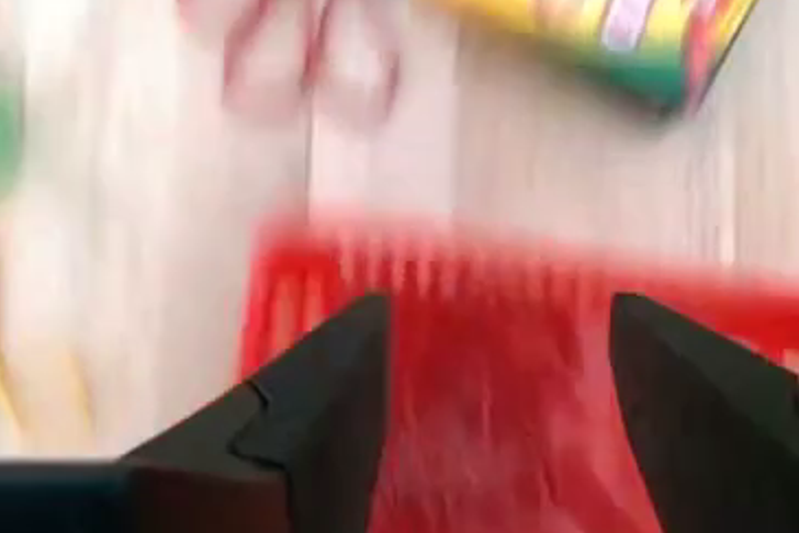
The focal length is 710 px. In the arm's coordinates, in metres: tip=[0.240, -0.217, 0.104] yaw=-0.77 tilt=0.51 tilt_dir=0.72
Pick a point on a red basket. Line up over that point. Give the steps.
Red basket: at (510, 503)
Going straight down, the gripper lands at: (459, 326)
Error right in the image: about 0.016 m
Error up in the image: about -0.054 m
Image right, in the arm's axes = (cos(yaw), sin(yaw)) = (cos(-0.77), sin(-0.77)) = (0.718, -0.696)
Image up, in the arm's axes = (-sin(yaw), cos(yaw)) = (0.696, 0.718)
Move = error right * image right + error up * image up = 0.016 * (0.718, -0.696) + (-0.054) * (0.696, 0.718) = (-0.026, -0.050) m
Goal = tip + move = (0.240, -0.217) + (-0.026, -0.050) = (0.214, -0.267) m
Length of the move = sqrt((-0.026)^2 + (-0.050)^2) = 0.056 m
Lined up already (within 0.02 m)? 0.056 >= 0.02, so no
